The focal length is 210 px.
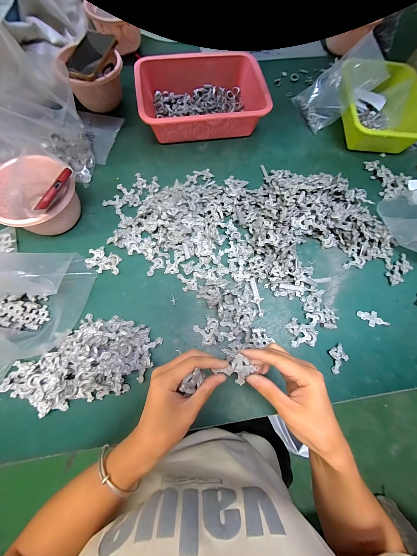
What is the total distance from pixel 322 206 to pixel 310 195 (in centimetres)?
3.3

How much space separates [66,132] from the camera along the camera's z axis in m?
0.478

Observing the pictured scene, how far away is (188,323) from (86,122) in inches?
22.37

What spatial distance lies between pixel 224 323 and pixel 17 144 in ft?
1.771

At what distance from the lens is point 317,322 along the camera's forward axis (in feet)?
1.289

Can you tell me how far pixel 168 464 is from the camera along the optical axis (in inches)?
10.90

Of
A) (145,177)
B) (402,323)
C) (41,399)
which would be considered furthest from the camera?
(145,177)

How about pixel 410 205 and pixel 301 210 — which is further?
pixel 410 205

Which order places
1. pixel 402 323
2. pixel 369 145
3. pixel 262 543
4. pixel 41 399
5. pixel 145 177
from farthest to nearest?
pixel 369 145 → pixel 145 177 → pixel 402 323 → pixel 41 399 → pixel 262 543

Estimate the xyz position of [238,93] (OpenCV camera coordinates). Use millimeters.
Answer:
(84, -521, 594)

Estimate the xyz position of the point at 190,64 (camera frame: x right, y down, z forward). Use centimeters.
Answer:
(-4.6, -55.8, 55.1)

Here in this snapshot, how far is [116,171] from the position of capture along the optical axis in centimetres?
50.6

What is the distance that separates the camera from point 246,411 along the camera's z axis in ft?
1.156

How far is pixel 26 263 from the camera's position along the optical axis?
361 millimetres

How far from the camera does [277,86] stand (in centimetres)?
63.8

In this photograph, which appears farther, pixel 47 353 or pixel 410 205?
pixel 410 205

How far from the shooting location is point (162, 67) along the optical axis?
53.7 centimetres

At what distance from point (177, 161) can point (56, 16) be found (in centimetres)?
43.9

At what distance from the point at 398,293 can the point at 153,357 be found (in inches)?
19.50

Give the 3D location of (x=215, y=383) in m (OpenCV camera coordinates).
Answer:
(0.008, 0.116, 0.233)

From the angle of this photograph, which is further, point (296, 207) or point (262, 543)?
point (296, 207)

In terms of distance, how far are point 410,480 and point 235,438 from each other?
4.029 ft

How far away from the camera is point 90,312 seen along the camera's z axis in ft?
1.285
